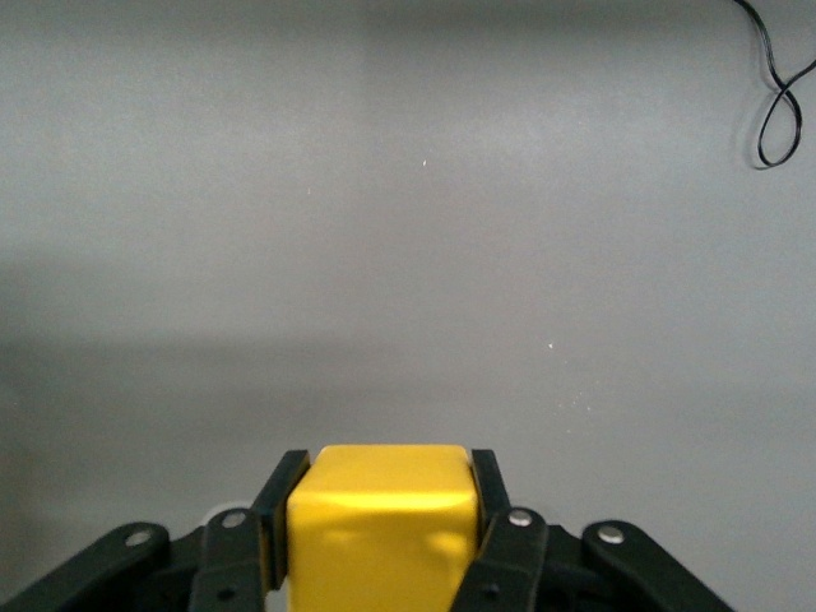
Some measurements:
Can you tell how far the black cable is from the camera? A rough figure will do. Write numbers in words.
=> Forty-seven centimetres
